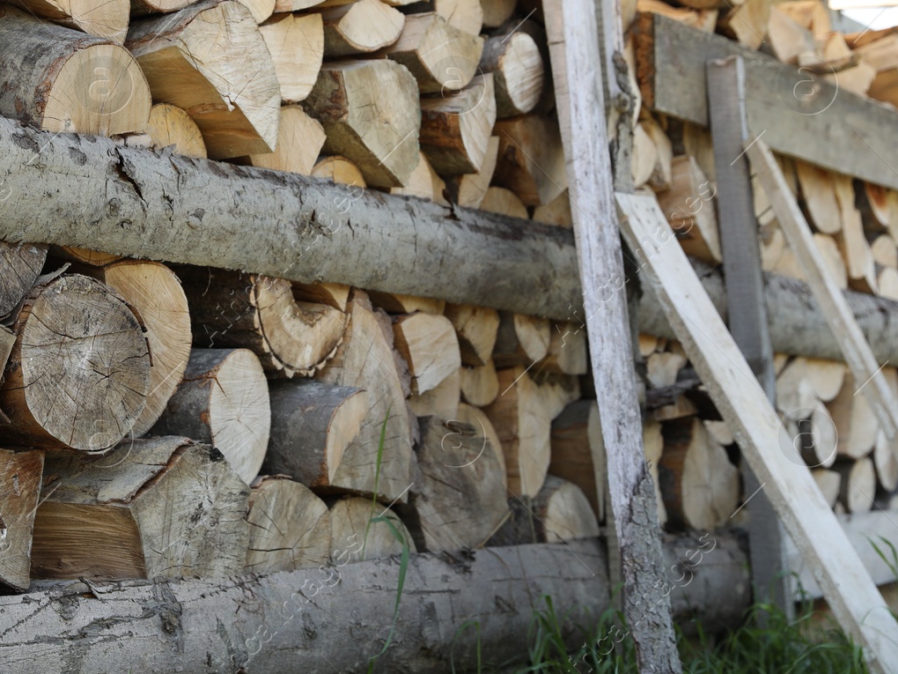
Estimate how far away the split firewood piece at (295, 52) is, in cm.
242.4
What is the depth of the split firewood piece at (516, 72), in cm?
302.1
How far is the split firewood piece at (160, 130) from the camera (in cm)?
218.9
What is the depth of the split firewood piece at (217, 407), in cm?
221.5
